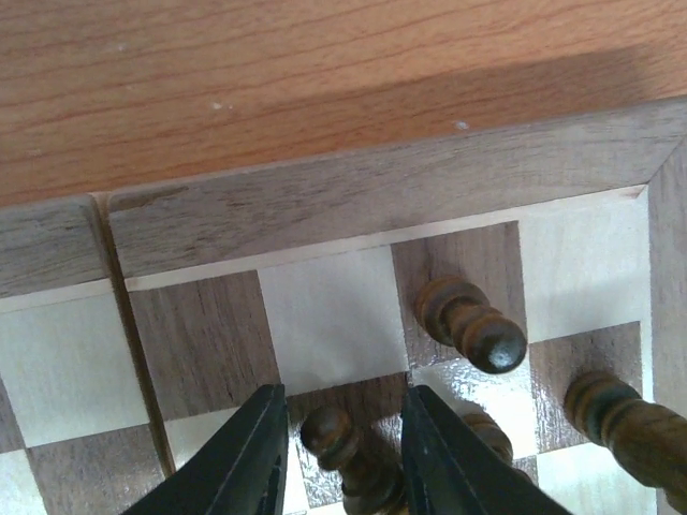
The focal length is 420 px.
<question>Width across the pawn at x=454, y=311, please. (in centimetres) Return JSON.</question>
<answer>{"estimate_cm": 1}</answer>
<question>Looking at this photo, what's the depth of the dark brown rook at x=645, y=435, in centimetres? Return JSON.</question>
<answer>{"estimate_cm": 8}</answer>
